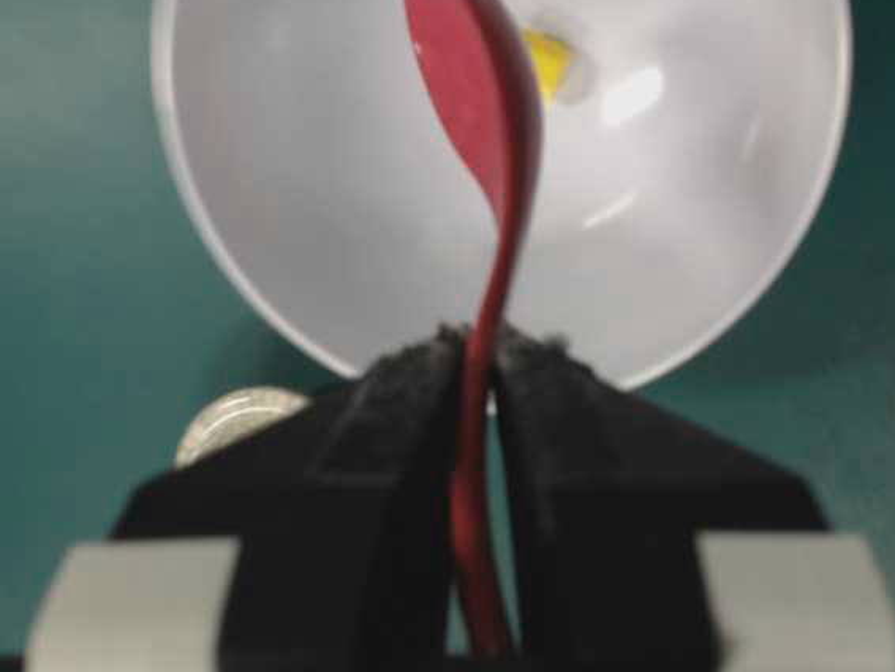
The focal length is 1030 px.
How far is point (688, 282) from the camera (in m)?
0.24
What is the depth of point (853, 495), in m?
0.30
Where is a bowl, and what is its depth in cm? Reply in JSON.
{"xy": [255, 152], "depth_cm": 26.0}
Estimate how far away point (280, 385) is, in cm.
32.4
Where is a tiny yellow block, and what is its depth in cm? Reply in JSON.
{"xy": [549, 60], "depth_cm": 26.9}
